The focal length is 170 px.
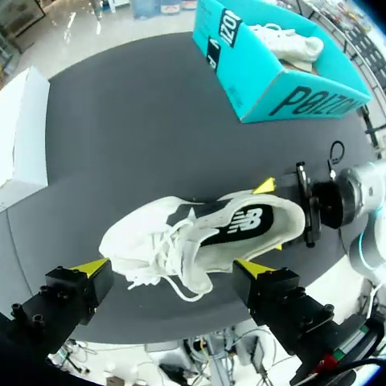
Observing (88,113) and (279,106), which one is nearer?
(279,106)

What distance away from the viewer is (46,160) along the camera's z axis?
0.821 ft

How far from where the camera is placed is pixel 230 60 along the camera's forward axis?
0.722ft

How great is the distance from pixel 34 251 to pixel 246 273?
41.6 cm

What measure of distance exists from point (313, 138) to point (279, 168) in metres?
0.147

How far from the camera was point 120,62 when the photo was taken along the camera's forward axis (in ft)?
0.908

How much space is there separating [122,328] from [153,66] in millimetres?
564

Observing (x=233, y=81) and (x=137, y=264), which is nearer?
(x=137, y=264)

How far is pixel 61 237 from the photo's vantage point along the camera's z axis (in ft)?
0.815

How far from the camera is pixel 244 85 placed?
0.224 metres

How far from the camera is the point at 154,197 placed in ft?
0.892

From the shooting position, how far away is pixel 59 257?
245 mm

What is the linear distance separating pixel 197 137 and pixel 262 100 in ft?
0.423

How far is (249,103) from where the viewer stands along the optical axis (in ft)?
0.774

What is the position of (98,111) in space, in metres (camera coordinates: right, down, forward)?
(-0.180, -0.163, 0.268)

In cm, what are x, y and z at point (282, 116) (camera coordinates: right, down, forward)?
(18.6, -15.5, 28.6)

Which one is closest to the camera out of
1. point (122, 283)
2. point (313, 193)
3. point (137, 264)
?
point (137, 264)
